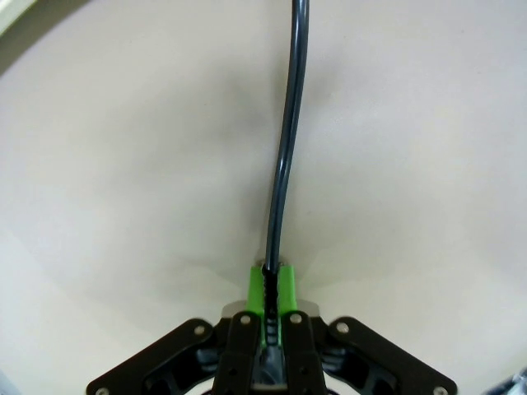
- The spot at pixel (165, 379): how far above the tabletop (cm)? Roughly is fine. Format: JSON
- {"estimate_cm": 8}
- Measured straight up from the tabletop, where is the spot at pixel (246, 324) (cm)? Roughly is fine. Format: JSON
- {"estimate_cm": 6}
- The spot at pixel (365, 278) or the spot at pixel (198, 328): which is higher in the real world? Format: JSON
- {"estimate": "spot at pixel (198, 328)"}
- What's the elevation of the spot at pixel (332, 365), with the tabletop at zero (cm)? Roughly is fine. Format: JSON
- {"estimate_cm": 7}
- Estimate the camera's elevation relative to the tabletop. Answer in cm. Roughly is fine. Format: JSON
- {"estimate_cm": 14}
